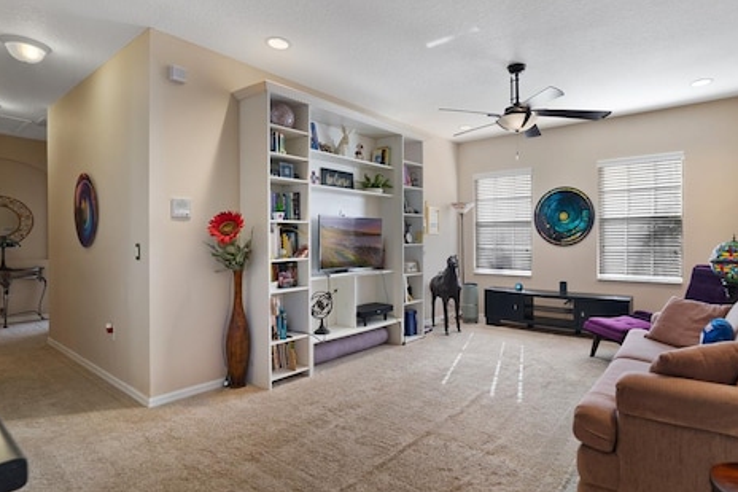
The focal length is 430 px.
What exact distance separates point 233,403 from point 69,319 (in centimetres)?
258

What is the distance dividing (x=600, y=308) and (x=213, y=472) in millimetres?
4580

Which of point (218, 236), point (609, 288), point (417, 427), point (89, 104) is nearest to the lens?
point (417, 427)

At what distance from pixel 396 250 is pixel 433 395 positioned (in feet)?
6.79

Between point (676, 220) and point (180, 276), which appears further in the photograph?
point (676, 220)

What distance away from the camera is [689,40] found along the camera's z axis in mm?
3207

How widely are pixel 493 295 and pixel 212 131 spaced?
420cm

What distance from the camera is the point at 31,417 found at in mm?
3314

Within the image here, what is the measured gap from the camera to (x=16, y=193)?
722 centimetres

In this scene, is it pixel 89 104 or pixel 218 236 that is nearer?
pixel 218 236

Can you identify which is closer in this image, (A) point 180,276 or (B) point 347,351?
(A) point 180,276

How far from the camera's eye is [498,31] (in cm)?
319

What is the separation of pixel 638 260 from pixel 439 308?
9.43 feet

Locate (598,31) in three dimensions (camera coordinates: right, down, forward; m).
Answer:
(1.77, -1.65, 3.13)

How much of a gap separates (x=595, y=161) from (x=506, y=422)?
13.4 ft

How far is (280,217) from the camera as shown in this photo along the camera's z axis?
157 inches

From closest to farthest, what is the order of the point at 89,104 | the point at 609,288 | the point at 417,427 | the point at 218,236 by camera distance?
the point at 417,427 < the point at 218,236 < the point at 89,104 < the point at 609,288

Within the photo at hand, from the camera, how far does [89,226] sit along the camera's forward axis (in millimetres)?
4387

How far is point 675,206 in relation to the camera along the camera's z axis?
492 cm

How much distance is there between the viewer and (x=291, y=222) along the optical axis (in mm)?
3996

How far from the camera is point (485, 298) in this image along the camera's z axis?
612 centimetres

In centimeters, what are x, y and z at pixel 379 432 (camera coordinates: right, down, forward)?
(8, 123, 283)

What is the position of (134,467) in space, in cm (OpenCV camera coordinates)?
(-129, 124, 256)
